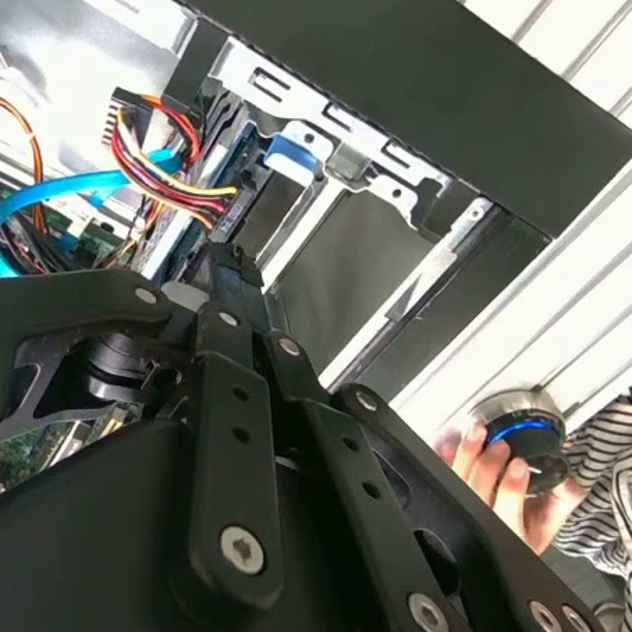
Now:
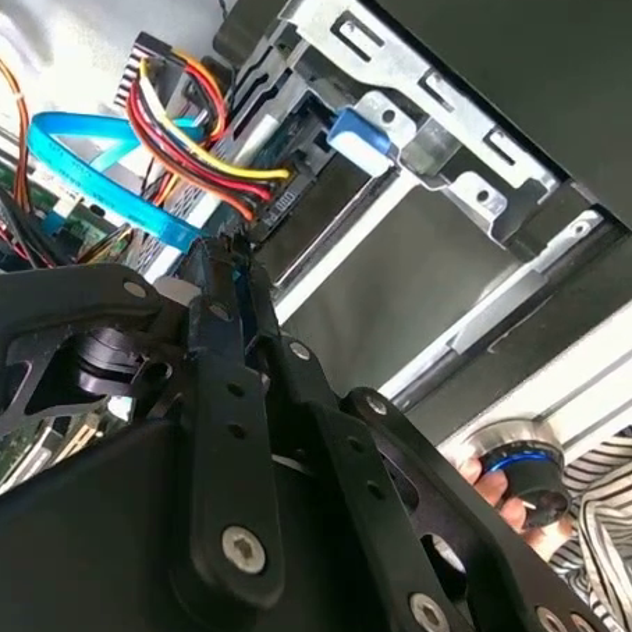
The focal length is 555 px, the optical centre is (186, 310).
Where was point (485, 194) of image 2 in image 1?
[398, 191]
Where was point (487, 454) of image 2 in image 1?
[490, 424]
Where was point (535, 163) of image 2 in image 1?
[427, 166]
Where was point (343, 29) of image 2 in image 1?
[257, 80]
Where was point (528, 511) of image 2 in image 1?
[532, 474]
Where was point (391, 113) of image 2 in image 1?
[311, 136]
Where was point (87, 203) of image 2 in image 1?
[97, 222]
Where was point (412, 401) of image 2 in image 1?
[363, 366]
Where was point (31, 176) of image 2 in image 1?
[47, 203]
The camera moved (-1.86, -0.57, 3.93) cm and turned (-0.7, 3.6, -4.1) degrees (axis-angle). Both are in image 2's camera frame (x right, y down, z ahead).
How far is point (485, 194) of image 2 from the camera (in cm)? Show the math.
Match in image 1: (398, 191)
Lens distortion: small
With the camera's turn undone = (398, 191) rotated by (0.7, -3.6, 4.1) degrees = (367, 201)
Disparity in x = 367 - 485 = -118 px
Pixels from centre = 367 - 186 = 181 px
Depth = (focal length · move right - pixels from centre · move ahead) / disparity = (555 · (-1.86) - 181 · 3.93) / (-118) = (-1032.3 - 711.33) / (-118) = -1743.63 / (-118) = 14.8 cm
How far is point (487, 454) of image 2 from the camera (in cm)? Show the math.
Match in image 1: (490, 424)
Lens distortion: small
With the camera's turn undone = (490, 424) rotated by (0.7, -3.6, 4.1) degrees = (437, 433)
Disparity in x = 437 - 487 = -50 px
Pixels from centre = 437 - 186 = 251 px
Depth = (focal length · move right - pixels from centre · move ahead) / disparity = (555 · (-1.86) - 251 · 3.93) / (-50) = (-1032.3 - 986.43) / (-50) = -2018.73 / (-50) = 40.4 cm
